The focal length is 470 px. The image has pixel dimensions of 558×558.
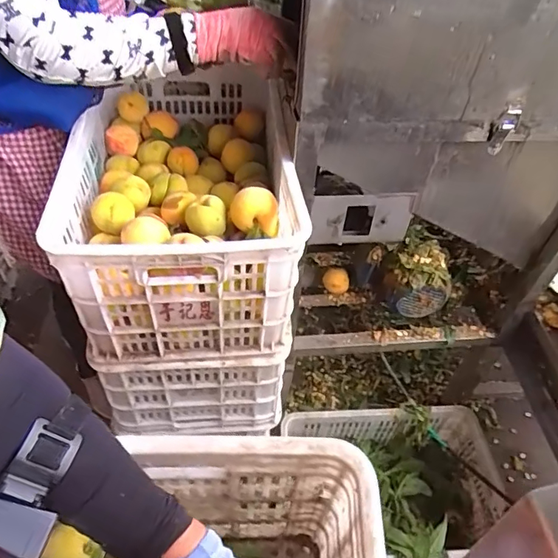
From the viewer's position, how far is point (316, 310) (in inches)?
72.35

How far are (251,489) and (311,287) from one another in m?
0.892

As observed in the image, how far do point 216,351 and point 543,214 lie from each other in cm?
69.9

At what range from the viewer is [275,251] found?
2.071 ft

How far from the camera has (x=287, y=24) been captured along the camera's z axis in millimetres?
684

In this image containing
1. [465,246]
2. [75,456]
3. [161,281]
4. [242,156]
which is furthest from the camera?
[465,246]

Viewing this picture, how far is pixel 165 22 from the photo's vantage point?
63.5 centimetres

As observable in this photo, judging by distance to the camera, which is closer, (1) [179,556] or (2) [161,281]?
(1) [179,556]

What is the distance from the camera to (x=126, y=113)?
0.919 meters

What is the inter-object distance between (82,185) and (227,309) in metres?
0.303

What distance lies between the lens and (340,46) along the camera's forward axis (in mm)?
616

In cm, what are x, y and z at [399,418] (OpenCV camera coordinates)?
(33.3, 38.5, 129.4)

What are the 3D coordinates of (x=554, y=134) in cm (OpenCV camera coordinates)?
(44.7, -23.6, 76.3)

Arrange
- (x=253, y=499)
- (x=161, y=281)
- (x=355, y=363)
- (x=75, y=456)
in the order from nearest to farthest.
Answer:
(x=75, y=456), (x=253, y=499), (x=161, y=281), (x=355, y=363)

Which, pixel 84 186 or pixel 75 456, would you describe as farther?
pixel 84 186

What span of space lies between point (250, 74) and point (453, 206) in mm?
482

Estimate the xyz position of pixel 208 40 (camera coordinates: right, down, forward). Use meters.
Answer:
(-0.099, -0.335, 0.659)

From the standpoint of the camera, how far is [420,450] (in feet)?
4.560

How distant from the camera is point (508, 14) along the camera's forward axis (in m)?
0.625

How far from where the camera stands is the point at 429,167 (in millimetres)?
828

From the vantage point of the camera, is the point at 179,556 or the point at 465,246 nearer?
the point at 179,556

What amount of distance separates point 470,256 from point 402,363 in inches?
17.01

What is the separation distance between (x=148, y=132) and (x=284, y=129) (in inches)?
11.97
